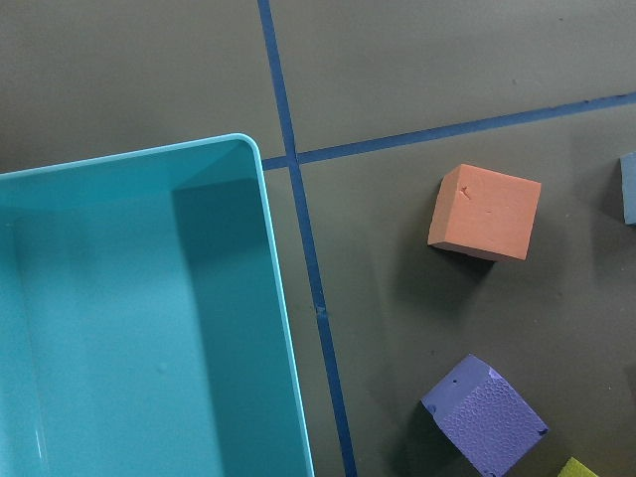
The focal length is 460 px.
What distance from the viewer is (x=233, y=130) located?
1.330 feet

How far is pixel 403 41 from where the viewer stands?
0.410 m

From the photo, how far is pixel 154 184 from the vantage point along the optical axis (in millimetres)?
378

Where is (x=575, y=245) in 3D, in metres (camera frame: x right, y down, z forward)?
(0.225, 0.004, 0.404)

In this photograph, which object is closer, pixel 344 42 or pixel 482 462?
pixel 482 462

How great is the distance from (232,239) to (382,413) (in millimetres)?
198

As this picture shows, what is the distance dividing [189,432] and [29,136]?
29.2 cm

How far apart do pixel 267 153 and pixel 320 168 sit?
0.048m

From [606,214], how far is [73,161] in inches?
18.48

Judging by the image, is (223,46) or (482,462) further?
(223,46)

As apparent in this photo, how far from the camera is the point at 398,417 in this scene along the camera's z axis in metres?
0.397

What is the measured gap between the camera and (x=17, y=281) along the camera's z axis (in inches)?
15.54

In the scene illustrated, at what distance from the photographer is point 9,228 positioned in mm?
397

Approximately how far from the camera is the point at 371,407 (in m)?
0.397

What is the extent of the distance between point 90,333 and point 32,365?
0.057 m

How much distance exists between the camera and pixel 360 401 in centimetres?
39.7

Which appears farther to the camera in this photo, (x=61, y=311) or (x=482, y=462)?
(x=61, y=311)

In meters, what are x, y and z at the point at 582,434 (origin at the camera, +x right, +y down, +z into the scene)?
(0.228, 0.167, 0.397)

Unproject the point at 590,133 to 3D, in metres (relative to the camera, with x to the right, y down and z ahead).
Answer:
(0.241, -0.095, 0.408)

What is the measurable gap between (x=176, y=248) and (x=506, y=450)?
1.001ft

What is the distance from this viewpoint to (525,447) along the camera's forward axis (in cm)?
33.8
